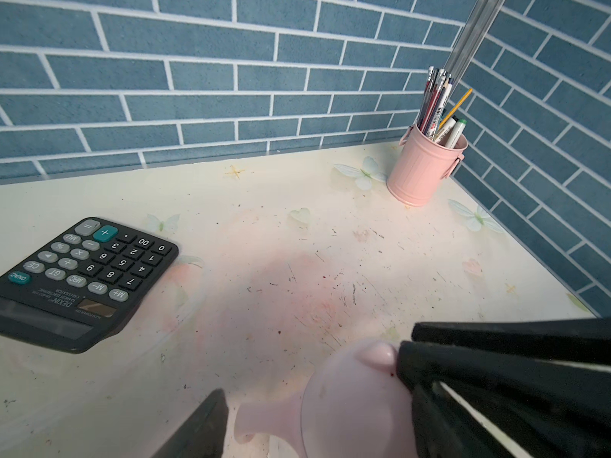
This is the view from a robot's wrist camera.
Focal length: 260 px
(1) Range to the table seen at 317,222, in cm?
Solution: 40.5 cm
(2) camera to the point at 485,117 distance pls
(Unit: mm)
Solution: 548 mm
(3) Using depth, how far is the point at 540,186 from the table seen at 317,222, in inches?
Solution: 18.3 in
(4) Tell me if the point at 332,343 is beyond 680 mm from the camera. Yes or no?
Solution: no
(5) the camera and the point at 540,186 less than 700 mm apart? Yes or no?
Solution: yes
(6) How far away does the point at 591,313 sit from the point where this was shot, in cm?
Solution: 44.8 cm
